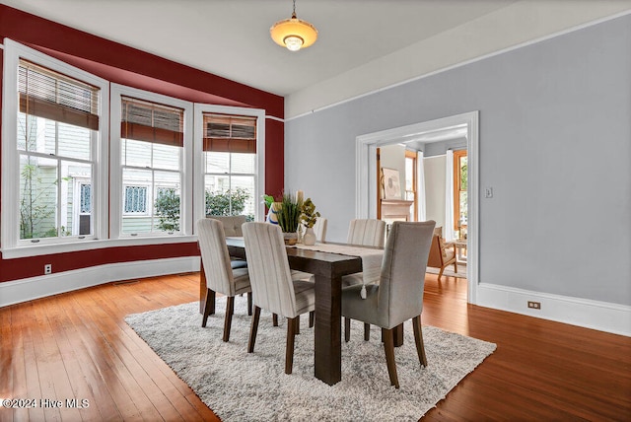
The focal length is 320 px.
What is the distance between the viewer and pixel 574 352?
2.44 m

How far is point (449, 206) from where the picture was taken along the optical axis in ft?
25.2

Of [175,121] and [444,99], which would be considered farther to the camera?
[175,121]

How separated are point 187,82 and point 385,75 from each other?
2958mm

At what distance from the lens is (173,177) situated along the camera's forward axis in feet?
17.6

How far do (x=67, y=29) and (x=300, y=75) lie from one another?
304 centimetres

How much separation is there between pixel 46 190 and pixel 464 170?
780cm

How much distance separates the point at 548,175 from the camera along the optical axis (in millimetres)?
3211

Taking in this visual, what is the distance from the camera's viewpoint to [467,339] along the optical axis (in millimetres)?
2652

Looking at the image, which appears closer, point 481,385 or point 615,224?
point 481,385

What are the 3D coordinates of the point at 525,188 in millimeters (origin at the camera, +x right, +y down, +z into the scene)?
(2166, -229, 3357)

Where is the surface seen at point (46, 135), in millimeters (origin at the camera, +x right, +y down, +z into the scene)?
(-3270, -918, 3953)

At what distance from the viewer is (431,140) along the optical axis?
8039 millimetres

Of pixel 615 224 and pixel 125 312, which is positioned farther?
pixel 125 312

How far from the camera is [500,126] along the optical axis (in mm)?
3525

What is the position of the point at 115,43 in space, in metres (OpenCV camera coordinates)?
(-2.61, -2.18, 4.24)

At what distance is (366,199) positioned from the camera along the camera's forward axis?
5004 mm

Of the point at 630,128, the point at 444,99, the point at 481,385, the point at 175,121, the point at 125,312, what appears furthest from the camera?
the point at 175,121

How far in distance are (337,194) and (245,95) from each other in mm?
2408

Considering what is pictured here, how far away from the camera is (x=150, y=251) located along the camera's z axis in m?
5.08

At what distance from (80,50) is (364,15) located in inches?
135

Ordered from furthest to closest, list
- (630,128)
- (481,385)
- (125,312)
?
(125,312), (630,128), (481,385)

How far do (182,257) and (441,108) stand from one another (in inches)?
177
